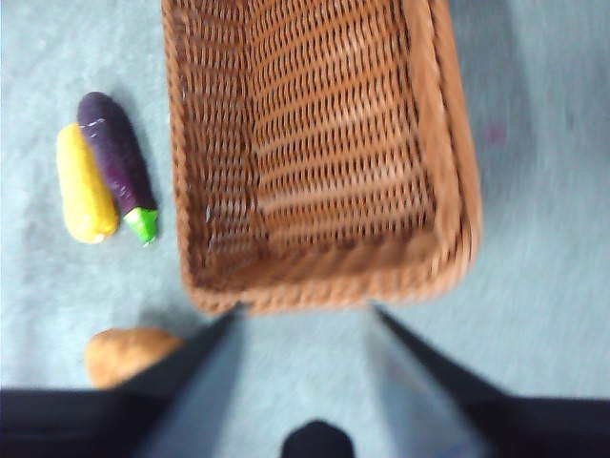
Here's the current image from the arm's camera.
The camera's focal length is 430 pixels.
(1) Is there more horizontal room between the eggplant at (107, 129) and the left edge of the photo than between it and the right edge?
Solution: no
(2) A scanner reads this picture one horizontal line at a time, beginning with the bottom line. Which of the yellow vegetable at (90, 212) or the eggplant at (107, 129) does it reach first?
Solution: the yellow vegetable
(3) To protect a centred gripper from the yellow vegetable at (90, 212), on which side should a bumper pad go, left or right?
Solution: left
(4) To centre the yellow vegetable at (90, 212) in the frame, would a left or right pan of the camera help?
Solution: left
